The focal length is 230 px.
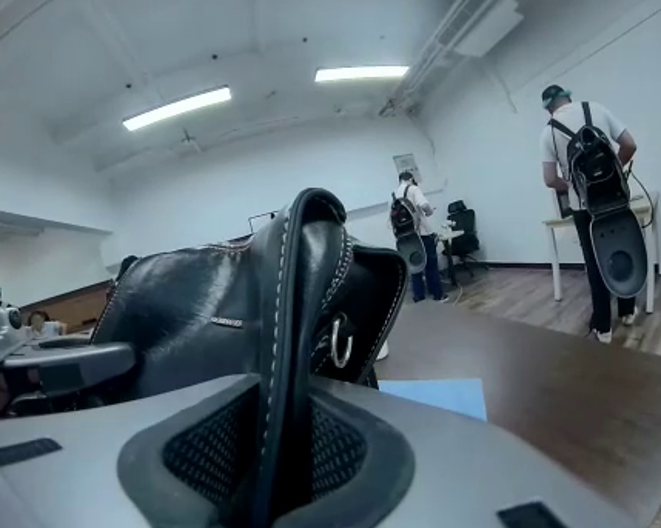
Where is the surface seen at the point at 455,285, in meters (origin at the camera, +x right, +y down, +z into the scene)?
(1.803, 0.309, 3.292)

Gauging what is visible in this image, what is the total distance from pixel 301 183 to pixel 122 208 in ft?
9.91

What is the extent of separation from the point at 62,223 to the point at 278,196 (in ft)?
10.05

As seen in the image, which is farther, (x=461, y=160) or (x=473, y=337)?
(x=461, y=160)

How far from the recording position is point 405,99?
11.813ft

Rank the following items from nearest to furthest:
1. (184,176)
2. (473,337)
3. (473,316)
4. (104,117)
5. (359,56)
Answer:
(473,337) < (473,316) < (104,117) < (359,56) < (184,176)

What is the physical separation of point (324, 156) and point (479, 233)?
9.471ft

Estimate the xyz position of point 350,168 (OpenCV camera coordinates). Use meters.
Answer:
(0.370, -1.585, 3.770)

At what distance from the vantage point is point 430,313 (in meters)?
0.78

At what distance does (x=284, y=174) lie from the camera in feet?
11.44

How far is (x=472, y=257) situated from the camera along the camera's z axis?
4031 mm

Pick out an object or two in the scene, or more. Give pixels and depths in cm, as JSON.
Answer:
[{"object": "blue sheet", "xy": [439, 397], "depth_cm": 36.5}]

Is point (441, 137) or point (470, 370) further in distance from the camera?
point (441, 137)

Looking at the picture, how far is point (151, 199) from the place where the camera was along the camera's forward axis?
2920 mm

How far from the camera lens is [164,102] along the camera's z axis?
207.7 cm

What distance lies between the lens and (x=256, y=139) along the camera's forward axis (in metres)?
3.35

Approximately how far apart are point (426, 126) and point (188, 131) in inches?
164.55

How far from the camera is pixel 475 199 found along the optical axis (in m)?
3.64
